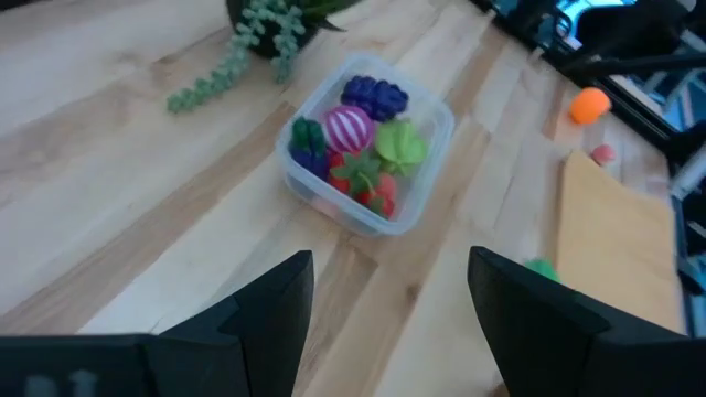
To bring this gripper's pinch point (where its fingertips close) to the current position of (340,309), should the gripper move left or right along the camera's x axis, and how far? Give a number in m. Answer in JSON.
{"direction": "left", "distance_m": 0.023}

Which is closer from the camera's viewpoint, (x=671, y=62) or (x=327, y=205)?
(x=327, y=205)

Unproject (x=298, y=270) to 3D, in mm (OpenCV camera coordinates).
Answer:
(-14, 17, 89)

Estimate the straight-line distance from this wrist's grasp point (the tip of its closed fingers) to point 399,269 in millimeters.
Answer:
206

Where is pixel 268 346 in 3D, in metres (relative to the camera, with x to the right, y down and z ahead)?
(-0.017, 0.028, 0.069)

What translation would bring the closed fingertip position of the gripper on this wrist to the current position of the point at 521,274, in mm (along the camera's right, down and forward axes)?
(29, -2, -25)

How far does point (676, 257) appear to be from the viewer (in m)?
0.478

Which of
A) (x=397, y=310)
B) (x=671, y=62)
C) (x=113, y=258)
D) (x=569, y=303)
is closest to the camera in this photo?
(x=569, y=303)

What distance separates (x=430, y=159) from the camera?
324mm

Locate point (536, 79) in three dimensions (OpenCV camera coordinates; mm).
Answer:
(301, -204, 593)

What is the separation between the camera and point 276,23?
1.033ft

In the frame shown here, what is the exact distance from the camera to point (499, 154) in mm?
448

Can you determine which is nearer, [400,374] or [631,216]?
[400,374]

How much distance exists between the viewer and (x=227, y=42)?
358mm

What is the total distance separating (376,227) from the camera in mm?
260

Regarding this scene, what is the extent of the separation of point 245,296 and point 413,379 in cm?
23.3

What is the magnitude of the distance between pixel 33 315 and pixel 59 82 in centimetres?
17.7

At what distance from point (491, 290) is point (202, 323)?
67 mm

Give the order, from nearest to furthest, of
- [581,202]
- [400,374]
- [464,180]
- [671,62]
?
[400,374] → [464,180] → [581,202] → [671,62]

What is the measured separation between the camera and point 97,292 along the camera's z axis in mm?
216

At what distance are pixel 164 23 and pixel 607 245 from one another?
540 mm

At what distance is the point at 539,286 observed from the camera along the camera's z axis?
3.04 inches

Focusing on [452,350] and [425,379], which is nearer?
[425,379]

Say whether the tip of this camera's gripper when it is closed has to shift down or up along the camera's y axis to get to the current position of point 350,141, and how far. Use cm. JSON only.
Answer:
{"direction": "up", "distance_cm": 7.0}

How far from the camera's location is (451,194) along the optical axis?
1.246ft

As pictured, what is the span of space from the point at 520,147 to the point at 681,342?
0.474 meters

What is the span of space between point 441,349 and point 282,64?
287 mm
